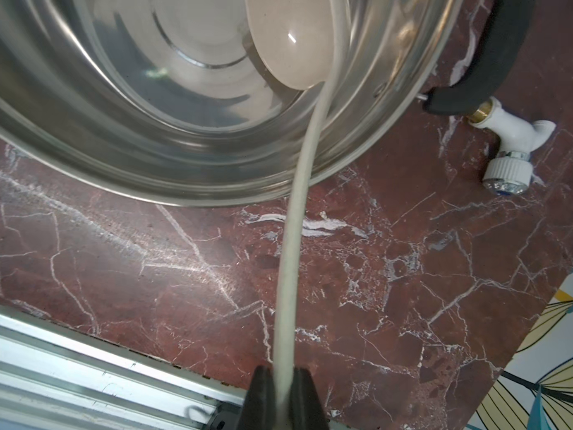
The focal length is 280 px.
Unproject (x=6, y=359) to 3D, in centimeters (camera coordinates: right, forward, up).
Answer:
(-24.5, 23.9, -11.8)

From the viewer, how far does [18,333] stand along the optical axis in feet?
0.79

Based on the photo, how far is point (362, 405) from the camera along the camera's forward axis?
343mm

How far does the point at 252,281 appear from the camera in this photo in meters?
0.28

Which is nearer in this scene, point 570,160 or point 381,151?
point 381,151

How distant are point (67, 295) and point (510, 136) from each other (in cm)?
44.4

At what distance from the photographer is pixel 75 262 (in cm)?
23.7

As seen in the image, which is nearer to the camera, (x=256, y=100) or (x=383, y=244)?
(x=256, y=100)

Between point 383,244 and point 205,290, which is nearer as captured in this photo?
point 205,290

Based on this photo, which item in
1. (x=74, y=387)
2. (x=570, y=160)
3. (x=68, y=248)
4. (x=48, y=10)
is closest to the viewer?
(x=48, y=10)

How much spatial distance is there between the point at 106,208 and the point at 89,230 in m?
0.02

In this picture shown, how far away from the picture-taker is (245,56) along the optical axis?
235 millimetres

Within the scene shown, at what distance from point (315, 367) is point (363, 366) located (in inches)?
2.38

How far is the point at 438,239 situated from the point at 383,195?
0.291 feet

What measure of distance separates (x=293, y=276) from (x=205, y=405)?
270 mm

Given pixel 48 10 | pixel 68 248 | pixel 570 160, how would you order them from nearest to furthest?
pixel 48 10 < pixel 68 248 < pixel 570 160

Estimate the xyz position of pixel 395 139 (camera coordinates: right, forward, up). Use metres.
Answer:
(0.108, 0.280, 0.070)

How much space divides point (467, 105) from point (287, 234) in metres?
0.12

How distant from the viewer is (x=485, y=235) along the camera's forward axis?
1.086ft

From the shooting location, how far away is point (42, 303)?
9.37 inches

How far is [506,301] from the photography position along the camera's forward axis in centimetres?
36.1

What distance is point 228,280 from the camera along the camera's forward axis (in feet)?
0.89

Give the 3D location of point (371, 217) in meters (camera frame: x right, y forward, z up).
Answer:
(0.089, 0.292, -0.002)
